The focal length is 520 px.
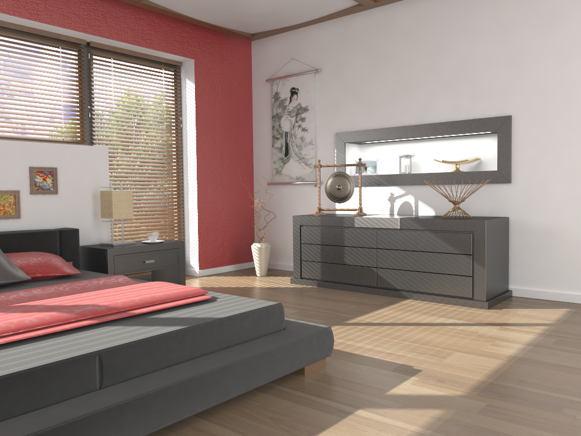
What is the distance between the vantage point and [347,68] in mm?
4836

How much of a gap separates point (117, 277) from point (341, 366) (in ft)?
4.39

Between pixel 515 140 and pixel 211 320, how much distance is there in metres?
2.91

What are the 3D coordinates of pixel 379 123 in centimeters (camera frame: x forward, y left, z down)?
(464, -80, -84)

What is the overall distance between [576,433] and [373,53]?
3664 mm

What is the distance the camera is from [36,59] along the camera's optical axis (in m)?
4.08

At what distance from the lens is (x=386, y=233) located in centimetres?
402

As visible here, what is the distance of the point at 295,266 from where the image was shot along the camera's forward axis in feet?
15.1

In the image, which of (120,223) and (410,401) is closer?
(410,401)

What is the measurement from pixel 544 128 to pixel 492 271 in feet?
3.66

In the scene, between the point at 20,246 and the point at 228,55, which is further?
the point at 228,55

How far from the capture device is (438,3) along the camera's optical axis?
4.24 m

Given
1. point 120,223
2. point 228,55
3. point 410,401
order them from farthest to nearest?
point 228,55, point 120,223, point 410,401

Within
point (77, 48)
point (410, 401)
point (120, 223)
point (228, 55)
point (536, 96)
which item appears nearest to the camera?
point (410, 401)

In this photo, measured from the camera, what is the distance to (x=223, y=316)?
2121 mm

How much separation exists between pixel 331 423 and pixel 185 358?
59 centimetres

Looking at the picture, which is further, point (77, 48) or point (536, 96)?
point (77, 48)

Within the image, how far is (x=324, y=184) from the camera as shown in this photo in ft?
16.6

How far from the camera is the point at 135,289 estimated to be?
248 centimetres

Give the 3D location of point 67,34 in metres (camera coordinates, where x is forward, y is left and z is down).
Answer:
(4.15, 1.78, -1.47)

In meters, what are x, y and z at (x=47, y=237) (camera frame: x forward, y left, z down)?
(3.66, 1.71, 0.13)

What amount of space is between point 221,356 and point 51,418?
2.21ft

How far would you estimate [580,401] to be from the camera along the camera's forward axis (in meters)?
1.99
